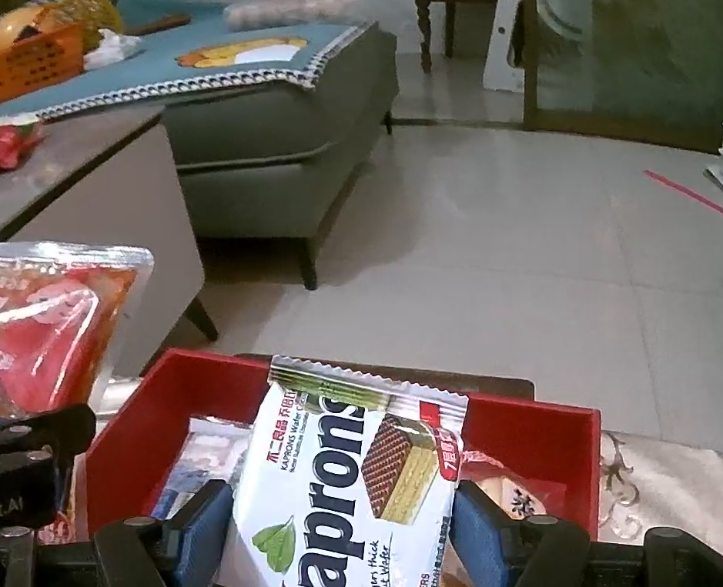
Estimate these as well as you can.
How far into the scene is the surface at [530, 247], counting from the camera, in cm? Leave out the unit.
111.8

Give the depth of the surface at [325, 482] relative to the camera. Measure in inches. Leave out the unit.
5.0

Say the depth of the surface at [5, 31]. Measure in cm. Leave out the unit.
93.9

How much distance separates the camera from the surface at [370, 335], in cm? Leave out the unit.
92.3

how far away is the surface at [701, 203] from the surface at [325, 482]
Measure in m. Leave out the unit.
1.442

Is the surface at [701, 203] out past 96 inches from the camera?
No

